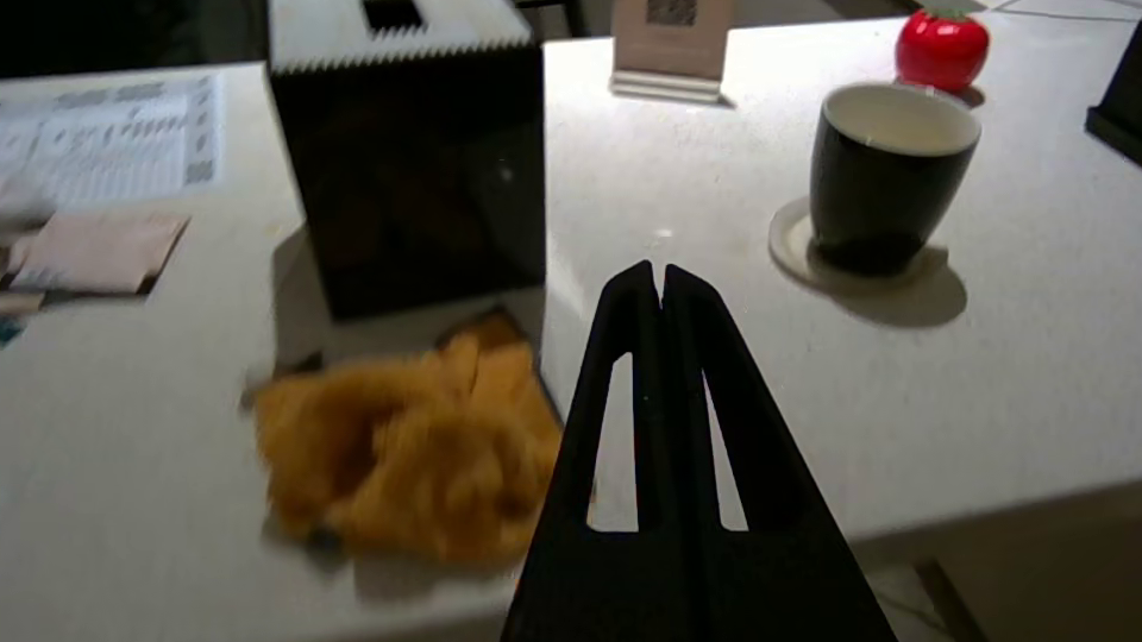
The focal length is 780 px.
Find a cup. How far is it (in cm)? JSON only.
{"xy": [886, 174], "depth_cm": 43.2}
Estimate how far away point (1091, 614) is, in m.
1.009
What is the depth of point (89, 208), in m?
0.528
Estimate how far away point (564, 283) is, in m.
0.485
